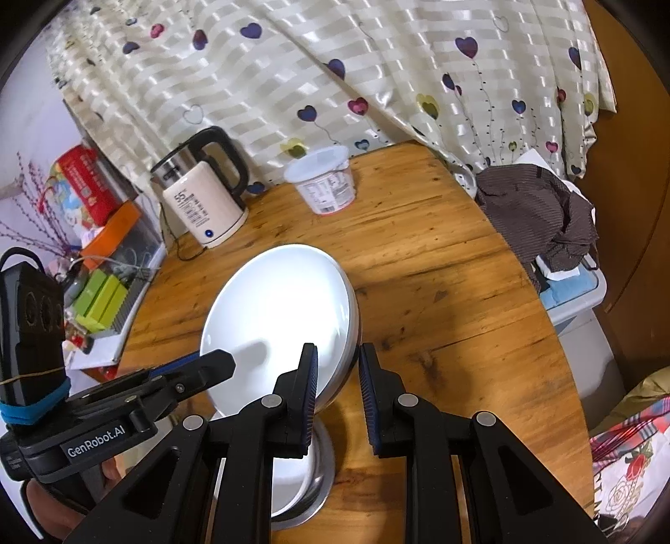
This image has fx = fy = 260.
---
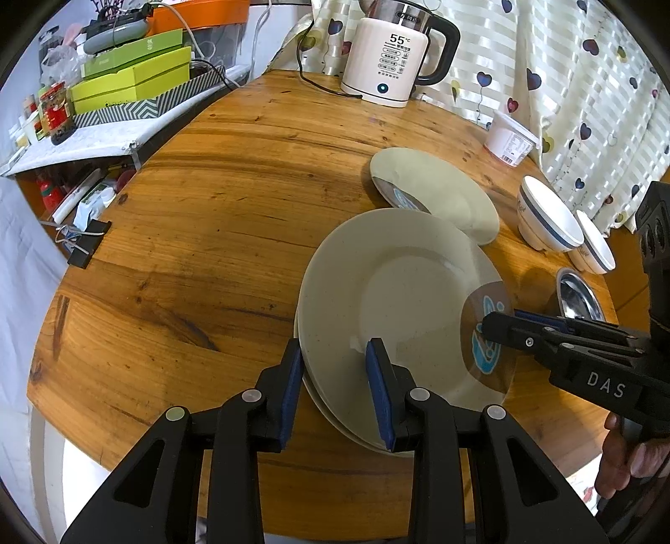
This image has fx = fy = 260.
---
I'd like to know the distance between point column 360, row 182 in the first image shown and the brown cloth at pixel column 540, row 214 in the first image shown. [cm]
The brown cloth at pixel column 540, row 214 in the first image shown lies at a distance from point column 360, row 182 in the first image shown of about 43.5 cm.

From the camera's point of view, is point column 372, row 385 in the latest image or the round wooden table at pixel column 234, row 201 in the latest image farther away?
Depth comparison of the round wooden table at pixel column 234, row 201 in the latest image and point column 372, row 385 in the latest image: the farther is the round wooden table at pixel column 234, row 201 in the latest image.

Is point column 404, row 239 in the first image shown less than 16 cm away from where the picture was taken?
No

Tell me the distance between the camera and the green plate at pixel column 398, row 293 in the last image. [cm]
The green plate at pixel column 398, row 293 in the last image sits 15.2 cm from the camera.

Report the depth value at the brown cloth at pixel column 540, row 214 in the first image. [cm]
The depth of the brown cloth at pixel column 540, row 214 in the first image is 44.2 cm.

